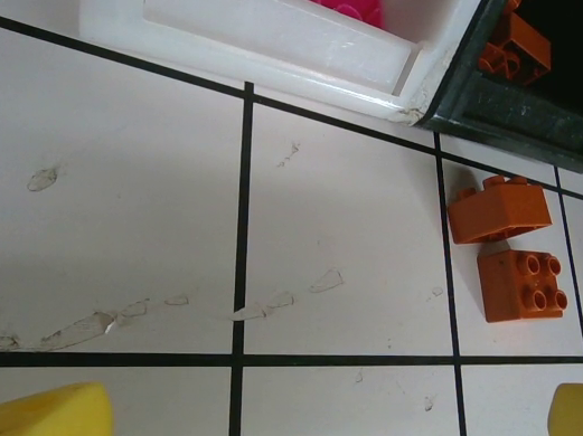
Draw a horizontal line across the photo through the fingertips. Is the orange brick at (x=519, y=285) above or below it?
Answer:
above
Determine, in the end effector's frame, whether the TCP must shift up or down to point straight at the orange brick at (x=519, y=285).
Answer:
down
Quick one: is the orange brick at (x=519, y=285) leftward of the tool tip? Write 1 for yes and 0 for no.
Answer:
0
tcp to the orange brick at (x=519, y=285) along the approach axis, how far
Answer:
4.0 in
